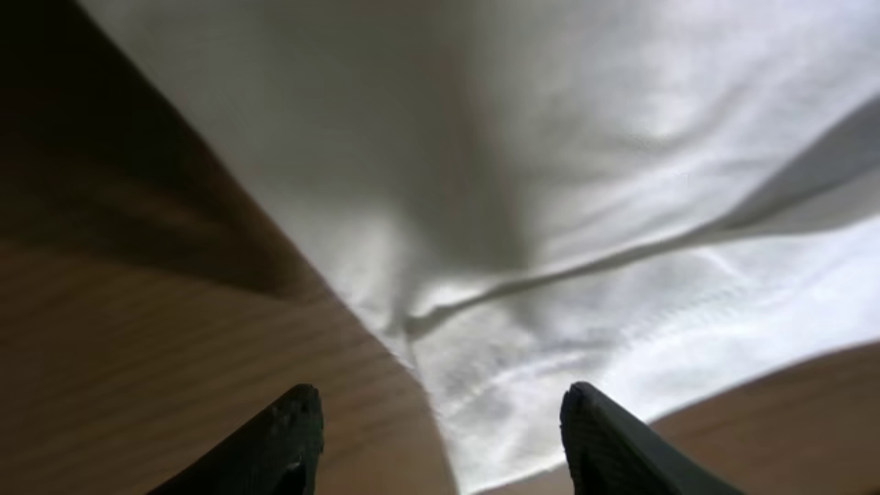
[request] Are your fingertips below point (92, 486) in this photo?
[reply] No.
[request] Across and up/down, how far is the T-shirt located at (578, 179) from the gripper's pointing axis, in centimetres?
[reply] It's 3.3 centimetres to the right and 4.0 centimetres up.
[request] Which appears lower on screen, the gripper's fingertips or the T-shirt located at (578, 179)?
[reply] In the photo, the gripper's fingertips appear lower than the T-shirt located at (578, 179).
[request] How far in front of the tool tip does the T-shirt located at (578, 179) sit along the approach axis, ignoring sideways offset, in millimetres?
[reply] About 33 millimetres, forward only.
